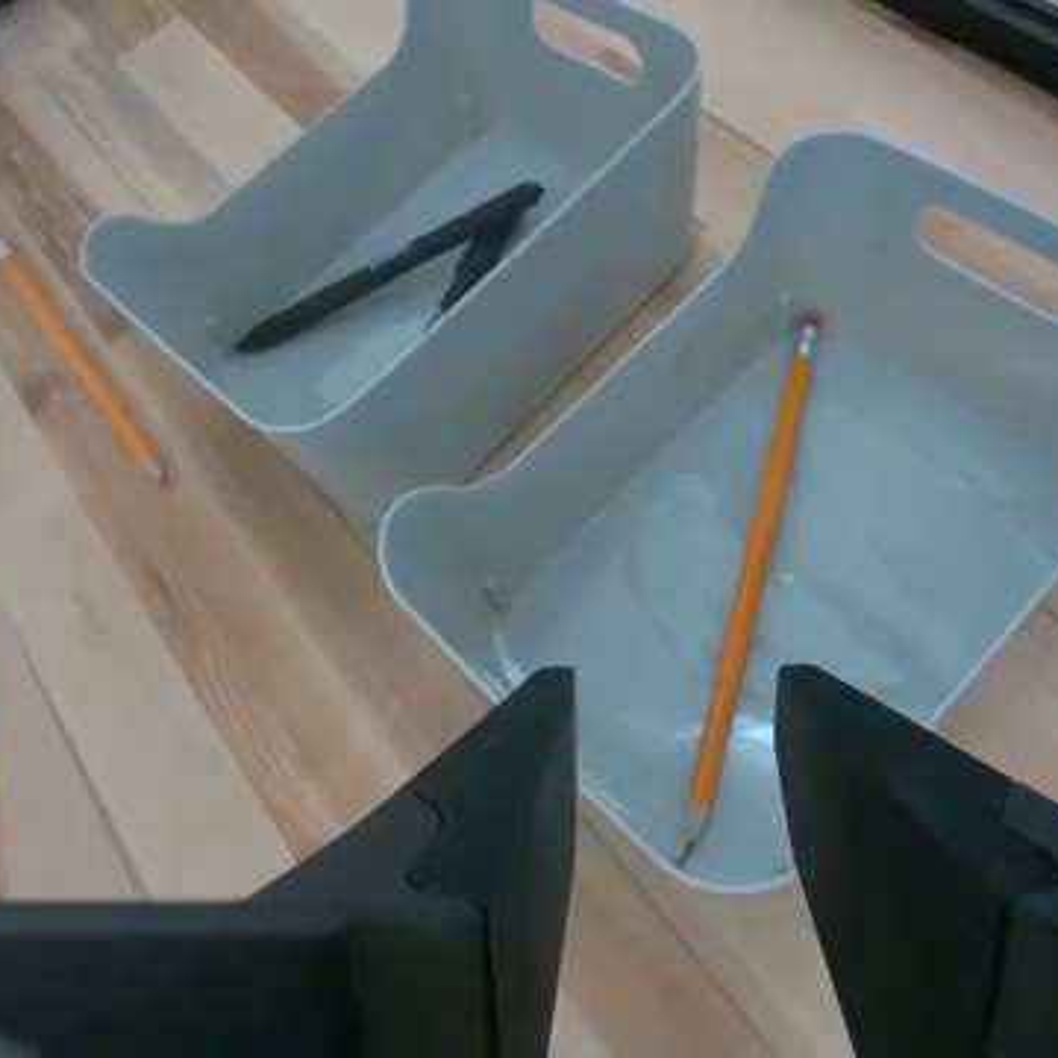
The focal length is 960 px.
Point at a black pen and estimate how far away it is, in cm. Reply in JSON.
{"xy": [495, 216], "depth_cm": 38.6}
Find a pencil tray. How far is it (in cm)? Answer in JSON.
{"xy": [1003, 401], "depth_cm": 31.2}
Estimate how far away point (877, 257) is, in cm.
31.1
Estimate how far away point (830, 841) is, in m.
0.090
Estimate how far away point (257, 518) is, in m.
0.360
